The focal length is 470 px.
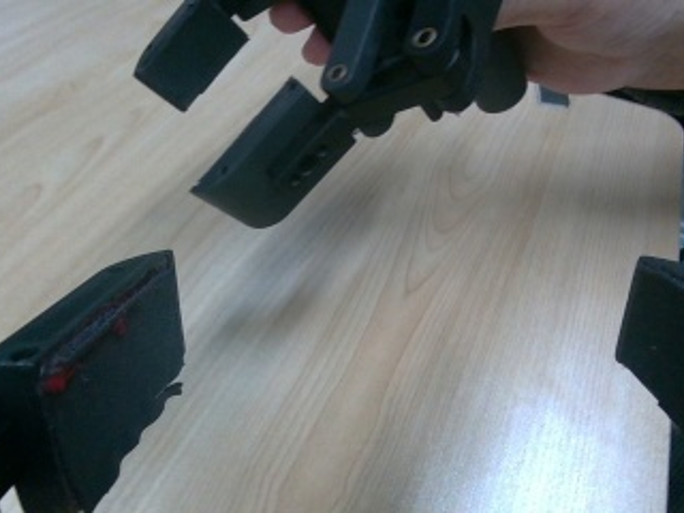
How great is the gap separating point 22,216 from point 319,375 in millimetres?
191

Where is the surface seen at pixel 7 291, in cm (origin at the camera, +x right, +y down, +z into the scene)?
(-16.4, 1.7, 23.1)

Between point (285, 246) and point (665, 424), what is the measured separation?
19.5 centimetres

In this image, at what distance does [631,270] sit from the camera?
24.4 centimetres

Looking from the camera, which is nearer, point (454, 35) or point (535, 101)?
point (454, 35)

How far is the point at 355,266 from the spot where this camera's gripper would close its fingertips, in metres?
0.131

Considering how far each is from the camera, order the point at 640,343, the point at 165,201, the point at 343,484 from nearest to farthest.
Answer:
the point at 640,343 → the point at 343,484 → the point at 165,201

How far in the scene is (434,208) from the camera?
0.271 meters

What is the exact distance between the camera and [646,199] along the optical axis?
0.279 meters

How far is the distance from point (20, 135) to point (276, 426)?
0.261 metres

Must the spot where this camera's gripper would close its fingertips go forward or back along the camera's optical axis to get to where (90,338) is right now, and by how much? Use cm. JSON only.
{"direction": "back", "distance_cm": 5.1}

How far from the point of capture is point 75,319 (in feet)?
0.206

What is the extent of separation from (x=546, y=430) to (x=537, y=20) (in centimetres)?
15.8

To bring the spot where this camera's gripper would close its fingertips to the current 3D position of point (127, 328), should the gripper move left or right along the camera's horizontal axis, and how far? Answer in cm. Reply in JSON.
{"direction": "left", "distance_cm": 4.5}

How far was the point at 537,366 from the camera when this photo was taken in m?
0.209

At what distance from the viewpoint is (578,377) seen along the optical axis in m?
0.206

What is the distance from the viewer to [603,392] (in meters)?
0.202

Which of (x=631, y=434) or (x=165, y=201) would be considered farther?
(x=165, y=201)

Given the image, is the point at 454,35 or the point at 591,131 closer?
the point at 454,35

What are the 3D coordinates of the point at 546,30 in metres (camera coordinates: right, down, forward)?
(0.075, -0.083, 0.167)

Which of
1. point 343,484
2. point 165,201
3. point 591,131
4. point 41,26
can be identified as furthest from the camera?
point 41,26

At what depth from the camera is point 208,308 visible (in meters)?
0.226

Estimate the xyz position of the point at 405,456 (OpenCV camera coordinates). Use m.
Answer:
(0.025, 0.080, 0.185)

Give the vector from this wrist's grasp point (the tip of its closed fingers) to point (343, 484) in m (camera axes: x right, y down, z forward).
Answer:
(-0.013, 0.080, 0.065)

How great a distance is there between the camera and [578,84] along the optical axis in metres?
0.196

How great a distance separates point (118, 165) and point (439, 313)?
0.698 ft

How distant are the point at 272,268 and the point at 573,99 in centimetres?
26.5
